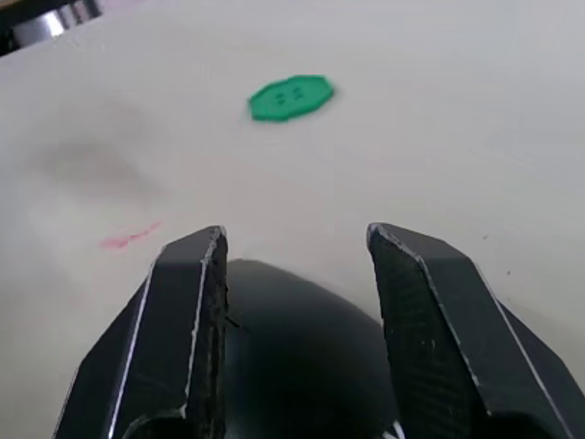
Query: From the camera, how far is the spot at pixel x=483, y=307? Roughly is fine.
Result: Depth: 0.07 m.
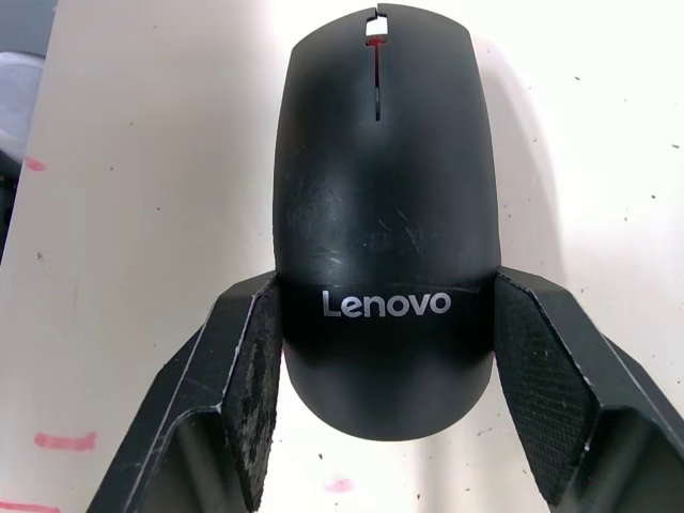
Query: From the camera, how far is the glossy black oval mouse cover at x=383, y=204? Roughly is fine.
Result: Depth: 0.09 m.
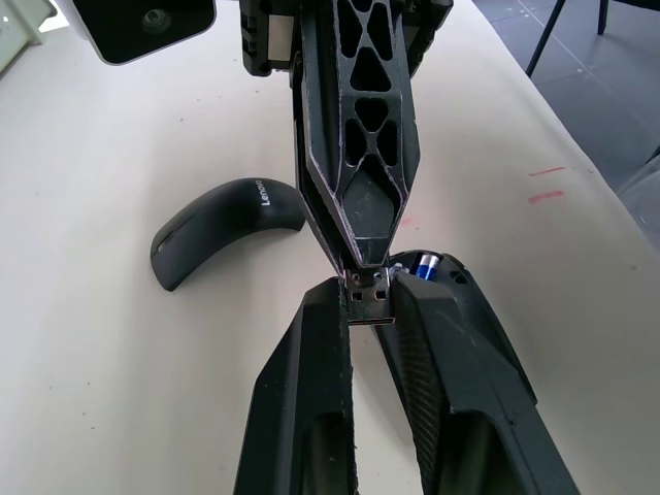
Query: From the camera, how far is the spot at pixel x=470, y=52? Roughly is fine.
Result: Depth: 0.34 m.
